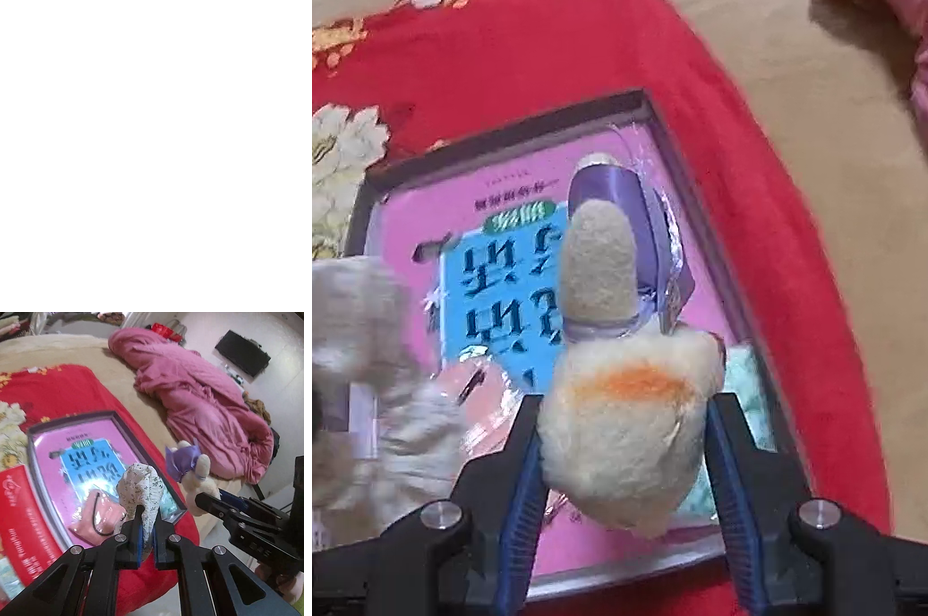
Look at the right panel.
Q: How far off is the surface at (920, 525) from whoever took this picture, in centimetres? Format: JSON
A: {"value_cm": 22}
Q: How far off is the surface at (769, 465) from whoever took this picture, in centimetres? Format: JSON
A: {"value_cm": 10}
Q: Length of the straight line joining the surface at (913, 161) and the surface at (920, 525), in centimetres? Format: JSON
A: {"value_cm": 24}
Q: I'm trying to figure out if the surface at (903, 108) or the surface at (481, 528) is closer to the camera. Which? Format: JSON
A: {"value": "surface at (481, 528)"}
